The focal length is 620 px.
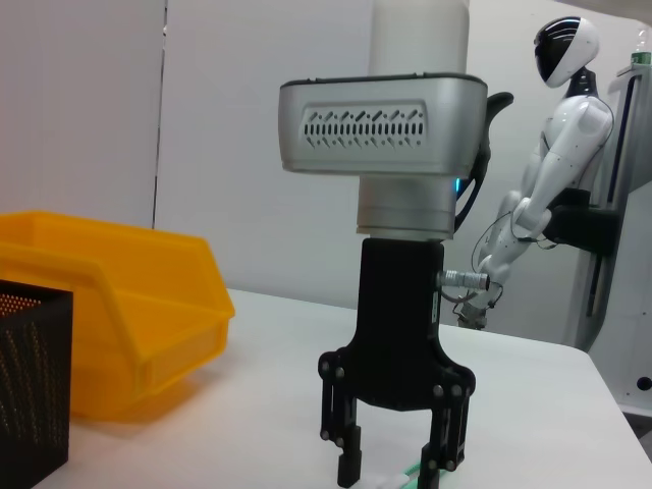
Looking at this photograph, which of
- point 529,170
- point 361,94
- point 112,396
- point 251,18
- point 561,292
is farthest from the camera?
point 561,292

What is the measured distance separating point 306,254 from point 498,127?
5.744ft

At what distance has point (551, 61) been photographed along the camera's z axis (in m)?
1.902

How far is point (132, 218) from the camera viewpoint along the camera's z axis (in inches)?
32.76

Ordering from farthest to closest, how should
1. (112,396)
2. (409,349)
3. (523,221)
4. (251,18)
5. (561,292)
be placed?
(561,292) > (523,221) > (251,18) > (112,396) > (409,349)

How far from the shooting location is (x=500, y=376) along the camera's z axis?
622 millimetres

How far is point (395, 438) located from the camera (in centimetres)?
46.7

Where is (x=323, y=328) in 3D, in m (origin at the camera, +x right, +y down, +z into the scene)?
(0.004, 0.094, 0.713)

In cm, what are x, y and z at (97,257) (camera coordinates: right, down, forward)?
(-20.0, 0.9, 56.2)

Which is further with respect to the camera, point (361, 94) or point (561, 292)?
point (561, 292)

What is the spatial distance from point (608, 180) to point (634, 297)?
1.157 feet

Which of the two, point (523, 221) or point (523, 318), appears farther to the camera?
point (523, 318)

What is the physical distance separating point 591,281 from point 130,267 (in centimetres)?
168.6

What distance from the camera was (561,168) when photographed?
1765 millimetres

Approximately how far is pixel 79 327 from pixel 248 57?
0.504 meters

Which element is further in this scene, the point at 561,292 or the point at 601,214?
the point at 561,292

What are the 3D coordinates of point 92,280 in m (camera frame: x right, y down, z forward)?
(-0.150, 0.022, 0.413)

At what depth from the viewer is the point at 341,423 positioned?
0.360m

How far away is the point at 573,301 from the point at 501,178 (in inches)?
23.45

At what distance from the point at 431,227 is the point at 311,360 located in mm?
325

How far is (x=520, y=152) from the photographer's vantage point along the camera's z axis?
2.371 metres

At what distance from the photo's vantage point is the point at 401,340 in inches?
12.80

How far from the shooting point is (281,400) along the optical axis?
0.511 metres
